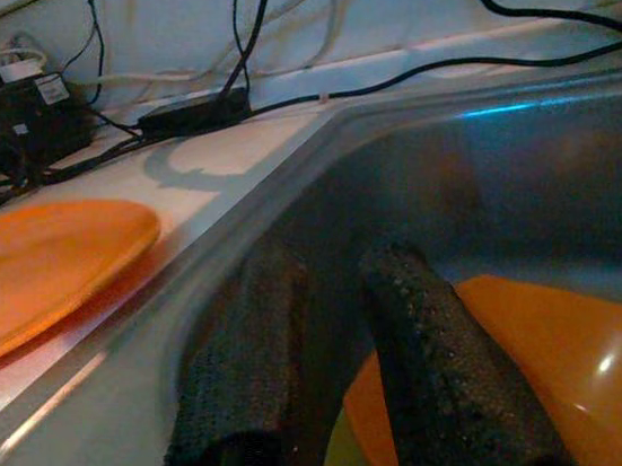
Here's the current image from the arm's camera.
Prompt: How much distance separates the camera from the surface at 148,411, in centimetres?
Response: Around 15.6 cm.

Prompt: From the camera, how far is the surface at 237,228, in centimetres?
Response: It's roughly 27.5 cm from the lens.

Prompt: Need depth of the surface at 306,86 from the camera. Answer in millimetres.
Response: Maybe 502 mm.

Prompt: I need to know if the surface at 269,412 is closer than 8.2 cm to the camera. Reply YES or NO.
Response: YES

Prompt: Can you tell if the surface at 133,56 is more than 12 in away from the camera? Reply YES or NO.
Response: YES

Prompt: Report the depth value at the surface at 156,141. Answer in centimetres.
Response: Roughly 53.5 cm.

